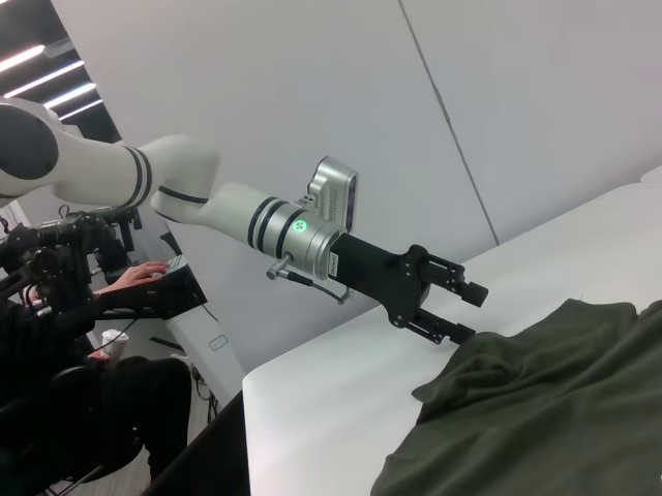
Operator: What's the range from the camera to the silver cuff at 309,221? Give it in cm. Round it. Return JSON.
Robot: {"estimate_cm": 60}
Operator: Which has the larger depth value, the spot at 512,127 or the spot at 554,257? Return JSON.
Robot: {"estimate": "spot at 512,127"}
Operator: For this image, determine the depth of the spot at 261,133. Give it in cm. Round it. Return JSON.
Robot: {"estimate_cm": 83}
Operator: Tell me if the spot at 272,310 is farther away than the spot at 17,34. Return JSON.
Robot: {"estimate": false}
